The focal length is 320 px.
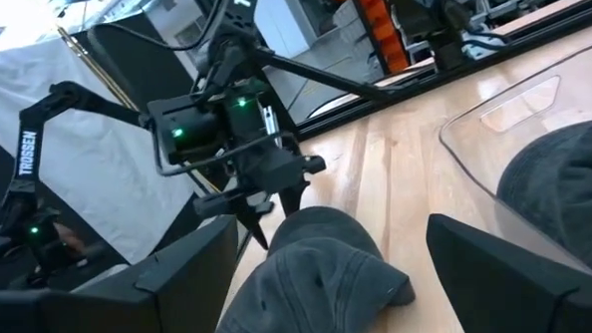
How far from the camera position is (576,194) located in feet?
0.641

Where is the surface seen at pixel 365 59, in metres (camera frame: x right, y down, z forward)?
(0.660, -1.018, 3.077)

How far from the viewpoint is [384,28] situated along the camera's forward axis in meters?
2.733

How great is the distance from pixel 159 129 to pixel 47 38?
2381 millimetres

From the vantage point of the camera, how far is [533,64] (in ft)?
1.644

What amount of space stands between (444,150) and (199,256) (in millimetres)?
438

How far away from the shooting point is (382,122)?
2.034ft

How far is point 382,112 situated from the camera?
0.658 m

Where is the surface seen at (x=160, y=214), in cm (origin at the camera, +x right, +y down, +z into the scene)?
(-107.0, 38.4, 254.8)

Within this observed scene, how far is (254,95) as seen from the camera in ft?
1.308

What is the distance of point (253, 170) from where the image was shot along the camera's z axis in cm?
38.3

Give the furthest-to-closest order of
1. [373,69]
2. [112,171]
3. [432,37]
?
[373,69]
[112,171]
[432,37]

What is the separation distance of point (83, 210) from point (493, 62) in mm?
2334

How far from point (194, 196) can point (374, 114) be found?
2491 mm

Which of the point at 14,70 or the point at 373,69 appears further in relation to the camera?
the point at 373,69

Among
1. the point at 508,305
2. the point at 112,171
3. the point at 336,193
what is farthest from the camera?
the point at 112,171

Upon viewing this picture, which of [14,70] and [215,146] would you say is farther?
[14,70]

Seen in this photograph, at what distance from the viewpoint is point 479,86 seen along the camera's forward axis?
1.750 feet

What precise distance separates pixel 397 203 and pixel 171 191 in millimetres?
2574

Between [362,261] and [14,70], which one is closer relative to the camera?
[362,261]

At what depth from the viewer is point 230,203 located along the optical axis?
39.9 cm

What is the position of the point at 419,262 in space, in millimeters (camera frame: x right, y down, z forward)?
(123, 96, 319)

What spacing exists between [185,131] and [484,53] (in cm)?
53.0
